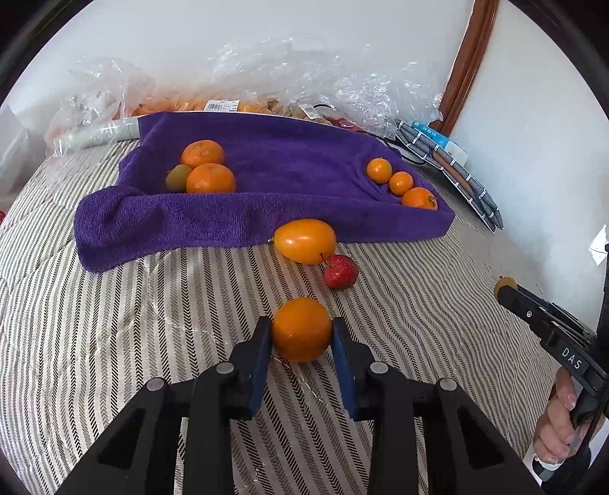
Question: Okay, the surface at 373,206 versus the purple towel-lined tray at 243,217: which one's closer to the camera?
Answer: The purple towel-lined tray at 243,217.

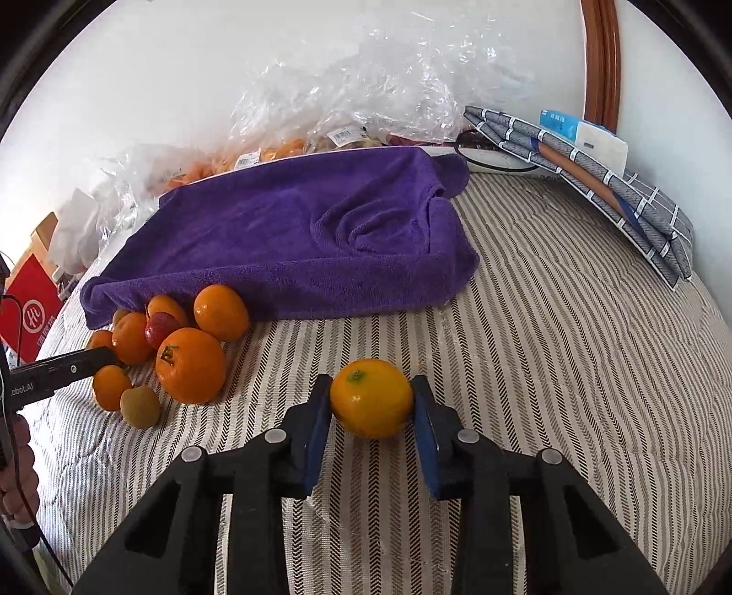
Question: Okay, the surface at 309,145 versus the surface at 333,521: which one's closer to the camera?
Answer: The surface at 333,521.

